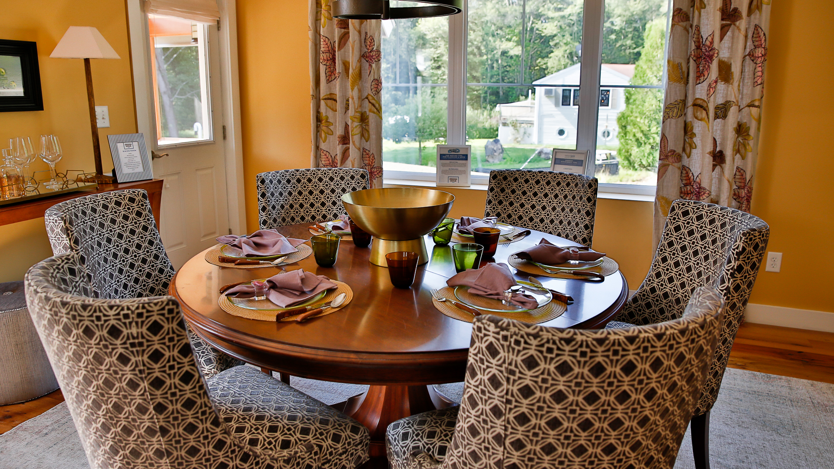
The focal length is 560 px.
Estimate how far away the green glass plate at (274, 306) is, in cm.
143.1
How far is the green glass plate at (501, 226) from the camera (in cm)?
224.2
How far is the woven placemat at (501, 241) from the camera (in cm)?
209.8
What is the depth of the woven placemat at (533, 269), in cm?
178.7
